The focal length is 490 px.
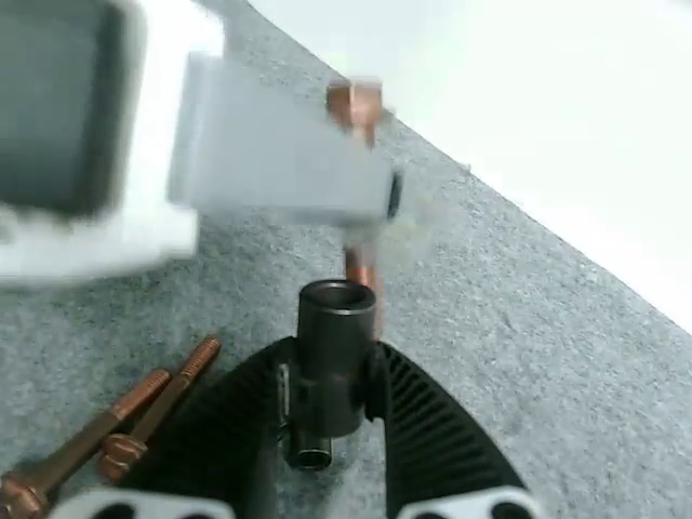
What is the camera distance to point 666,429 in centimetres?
31.2

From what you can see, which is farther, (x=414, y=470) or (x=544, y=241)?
(x=544, y=241)

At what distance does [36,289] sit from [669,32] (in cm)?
44.8

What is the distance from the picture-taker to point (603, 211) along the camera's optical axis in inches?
17.14

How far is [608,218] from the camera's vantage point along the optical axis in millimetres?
435

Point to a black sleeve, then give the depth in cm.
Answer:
(334, 358), 11.4 cm

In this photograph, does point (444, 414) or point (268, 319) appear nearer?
point (444, 414)

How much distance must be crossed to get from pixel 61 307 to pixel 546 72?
1.349 feet

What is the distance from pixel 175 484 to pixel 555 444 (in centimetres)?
24.2

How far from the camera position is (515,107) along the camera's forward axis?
1.501 ft

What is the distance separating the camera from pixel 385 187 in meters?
0.128

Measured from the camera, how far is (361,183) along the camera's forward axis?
4.37 inches

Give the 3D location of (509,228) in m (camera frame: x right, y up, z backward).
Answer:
(0.136, 0.028, -0.439)

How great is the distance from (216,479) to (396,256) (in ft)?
0.890

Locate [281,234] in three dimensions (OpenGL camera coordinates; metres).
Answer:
(-0.050, 0.017, -0.316)

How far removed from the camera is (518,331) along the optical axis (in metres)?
0.332

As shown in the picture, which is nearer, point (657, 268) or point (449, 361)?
point (449, 361)

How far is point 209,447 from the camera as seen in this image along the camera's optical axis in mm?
86
